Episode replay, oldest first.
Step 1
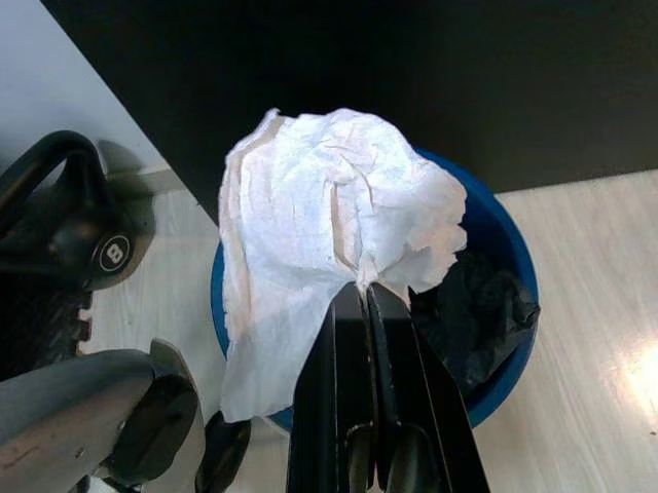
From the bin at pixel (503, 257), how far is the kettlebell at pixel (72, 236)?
22.5 inches.
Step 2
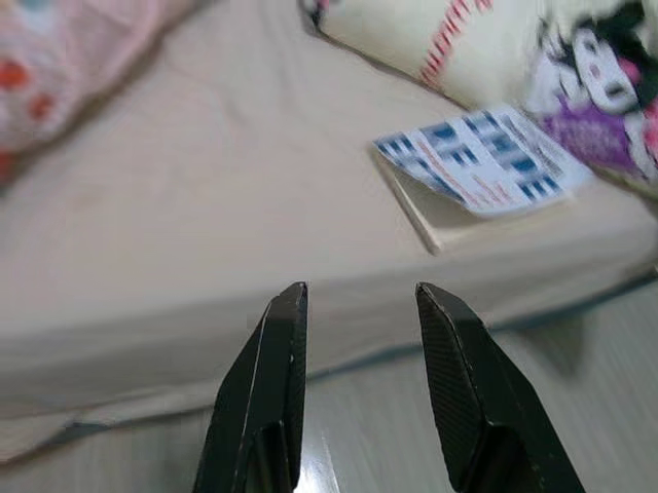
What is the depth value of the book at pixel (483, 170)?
18.6 inches.
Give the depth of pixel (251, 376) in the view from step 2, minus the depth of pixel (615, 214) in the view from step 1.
-23.0 inches.
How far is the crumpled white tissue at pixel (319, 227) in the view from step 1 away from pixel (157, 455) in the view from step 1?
11.8 inches.
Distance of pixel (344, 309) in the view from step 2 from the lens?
17.0 inches.
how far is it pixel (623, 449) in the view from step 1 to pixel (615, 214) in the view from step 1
13.4 inches.
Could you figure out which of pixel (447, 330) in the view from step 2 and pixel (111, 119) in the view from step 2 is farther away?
Pixel (111, 119) in the view from step 2.
